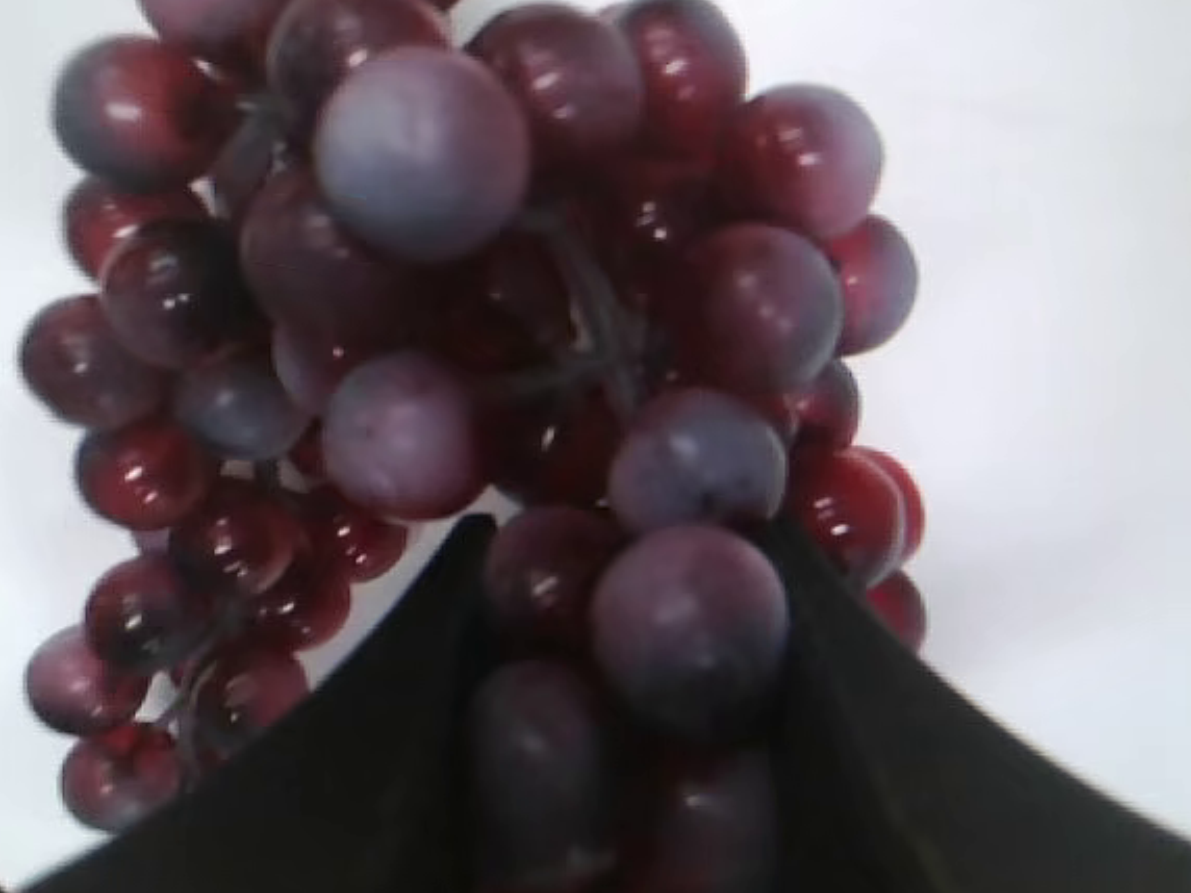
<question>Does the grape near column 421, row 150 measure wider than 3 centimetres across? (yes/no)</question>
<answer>no</answer>
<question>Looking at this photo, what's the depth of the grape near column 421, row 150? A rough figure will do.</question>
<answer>approx. 9 centimetres</answer>
